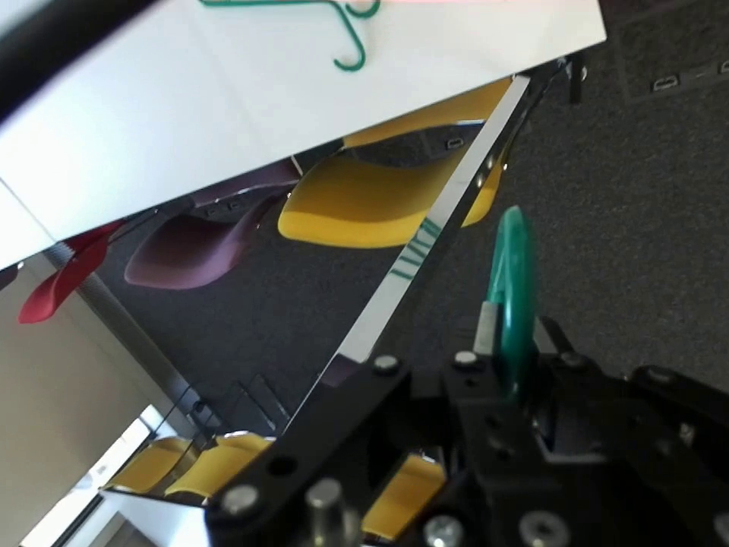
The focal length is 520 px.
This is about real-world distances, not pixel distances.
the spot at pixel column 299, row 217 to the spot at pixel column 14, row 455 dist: 9.6ft.
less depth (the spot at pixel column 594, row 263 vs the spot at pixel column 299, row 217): The spot at pixel column 299, row 217.
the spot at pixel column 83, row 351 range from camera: 11.0ft.
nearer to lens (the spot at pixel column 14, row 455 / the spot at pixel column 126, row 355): The spot at pixel column 14, row 455.
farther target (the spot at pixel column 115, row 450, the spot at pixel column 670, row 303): The spot at pixel column 115, row 450.
